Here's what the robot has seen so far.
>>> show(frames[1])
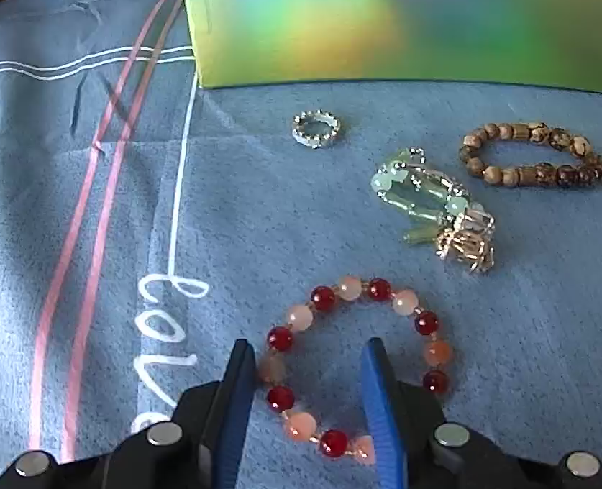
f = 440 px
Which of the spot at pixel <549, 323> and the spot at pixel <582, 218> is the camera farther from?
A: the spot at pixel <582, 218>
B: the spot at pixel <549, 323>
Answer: A
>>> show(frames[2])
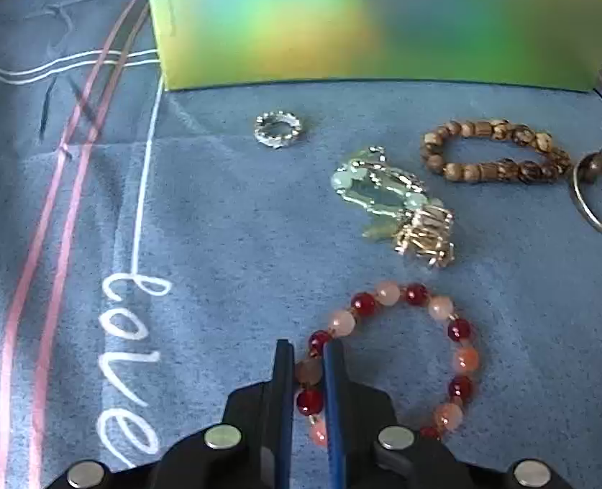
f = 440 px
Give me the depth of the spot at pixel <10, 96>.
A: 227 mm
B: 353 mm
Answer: A
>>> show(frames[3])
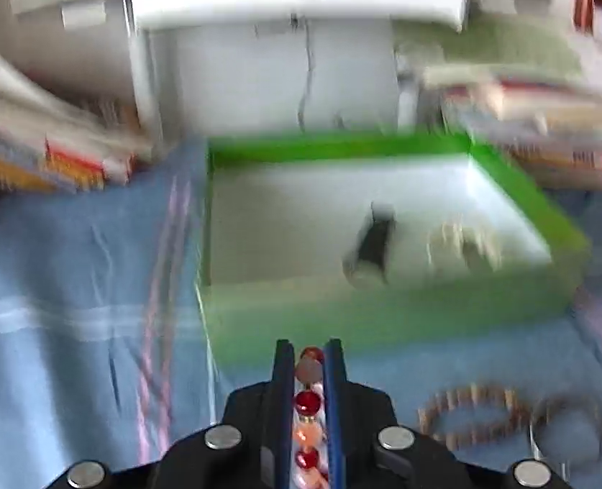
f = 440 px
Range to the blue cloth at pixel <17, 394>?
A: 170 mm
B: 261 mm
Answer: B
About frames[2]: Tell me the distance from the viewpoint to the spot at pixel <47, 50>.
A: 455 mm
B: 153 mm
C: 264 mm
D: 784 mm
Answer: C
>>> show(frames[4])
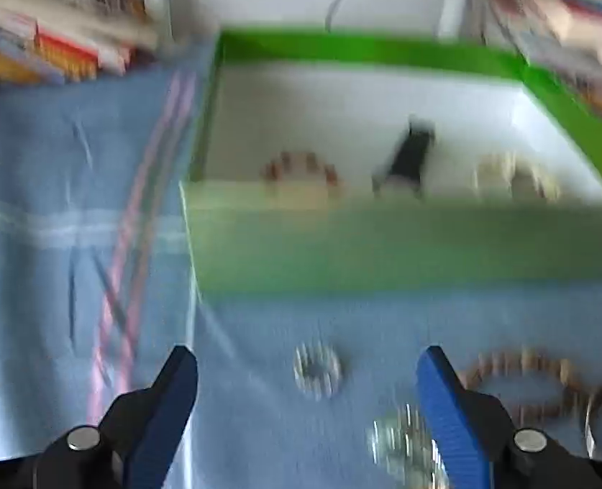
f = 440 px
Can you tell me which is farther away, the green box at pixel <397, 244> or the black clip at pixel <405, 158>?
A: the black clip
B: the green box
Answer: A
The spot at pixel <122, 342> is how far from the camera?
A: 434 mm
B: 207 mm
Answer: B
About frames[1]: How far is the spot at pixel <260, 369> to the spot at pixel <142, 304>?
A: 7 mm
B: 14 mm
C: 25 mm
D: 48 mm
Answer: D
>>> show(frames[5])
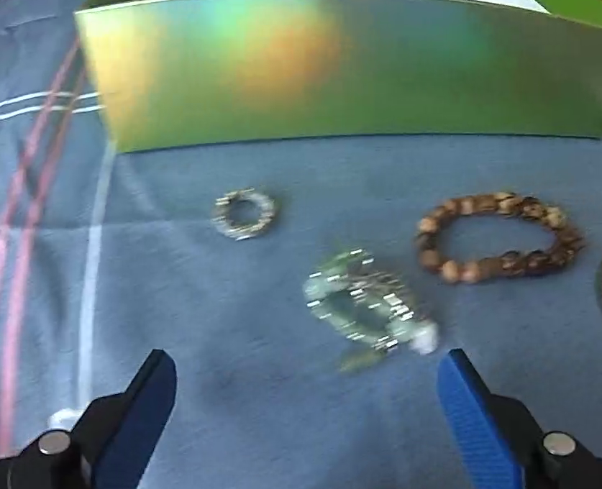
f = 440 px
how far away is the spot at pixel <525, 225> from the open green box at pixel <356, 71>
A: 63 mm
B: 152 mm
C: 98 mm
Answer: C
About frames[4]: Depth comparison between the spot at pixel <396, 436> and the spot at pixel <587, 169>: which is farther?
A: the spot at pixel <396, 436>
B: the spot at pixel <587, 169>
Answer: B
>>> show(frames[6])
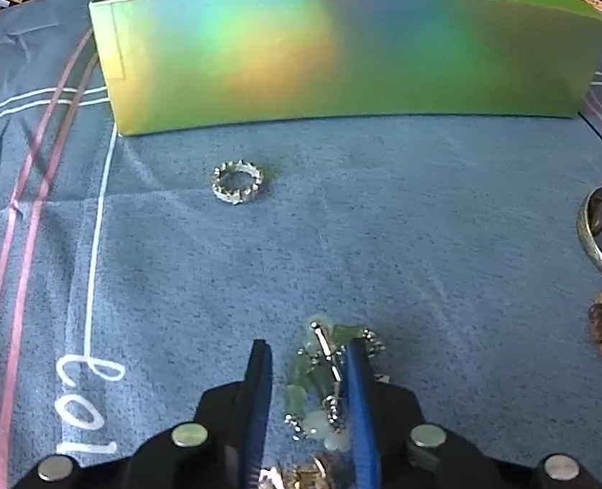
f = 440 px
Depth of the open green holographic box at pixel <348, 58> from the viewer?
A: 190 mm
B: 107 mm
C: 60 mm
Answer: A
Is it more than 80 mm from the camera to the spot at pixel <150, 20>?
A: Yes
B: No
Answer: A
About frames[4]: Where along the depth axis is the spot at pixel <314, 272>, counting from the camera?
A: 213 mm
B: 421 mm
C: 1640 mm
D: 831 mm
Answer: A
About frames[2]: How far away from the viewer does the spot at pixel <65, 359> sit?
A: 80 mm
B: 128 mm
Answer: B
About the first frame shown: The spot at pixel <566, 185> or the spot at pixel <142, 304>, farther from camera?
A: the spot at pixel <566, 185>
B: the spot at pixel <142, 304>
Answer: A
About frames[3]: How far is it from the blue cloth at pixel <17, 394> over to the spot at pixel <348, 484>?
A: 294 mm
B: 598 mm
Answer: A
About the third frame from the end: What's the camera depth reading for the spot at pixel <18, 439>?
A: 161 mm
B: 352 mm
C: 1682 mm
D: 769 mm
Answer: A
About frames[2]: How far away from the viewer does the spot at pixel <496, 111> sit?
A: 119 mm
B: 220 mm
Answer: B
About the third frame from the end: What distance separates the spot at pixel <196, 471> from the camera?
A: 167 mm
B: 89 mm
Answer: A
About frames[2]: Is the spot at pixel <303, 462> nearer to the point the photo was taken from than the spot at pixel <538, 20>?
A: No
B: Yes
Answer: B
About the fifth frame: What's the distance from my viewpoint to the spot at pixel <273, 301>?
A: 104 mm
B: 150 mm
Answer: B
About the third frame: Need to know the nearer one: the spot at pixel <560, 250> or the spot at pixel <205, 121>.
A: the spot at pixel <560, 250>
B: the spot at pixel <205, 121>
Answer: A
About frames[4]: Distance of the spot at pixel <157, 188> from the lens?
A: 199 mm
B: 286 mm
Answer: B
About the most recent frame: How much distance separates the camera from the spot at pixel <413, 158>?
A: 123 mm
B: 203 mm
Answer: B
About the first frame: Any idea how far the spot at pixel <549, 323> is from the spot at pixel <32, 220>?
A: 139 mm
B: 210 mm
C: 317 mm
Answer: B
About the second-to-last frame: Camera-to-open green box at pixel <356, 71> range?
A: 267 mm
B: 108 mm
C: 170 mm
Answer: C
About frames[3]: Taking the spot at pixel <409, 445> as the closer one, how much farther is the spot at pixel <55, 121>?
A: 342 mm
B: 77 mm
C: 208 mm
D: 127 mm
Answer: A
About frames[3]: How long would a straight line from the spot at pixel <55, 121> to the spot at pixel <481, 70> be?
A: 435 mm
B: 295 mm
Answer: A
